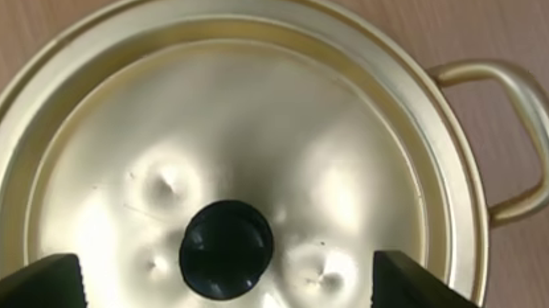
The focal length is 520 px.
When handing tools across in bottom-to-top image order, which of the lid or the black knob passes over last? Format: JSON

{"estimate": "the lid"}

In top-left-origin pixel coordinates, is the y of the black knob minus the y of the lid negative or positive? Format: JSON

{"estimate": "positive"}

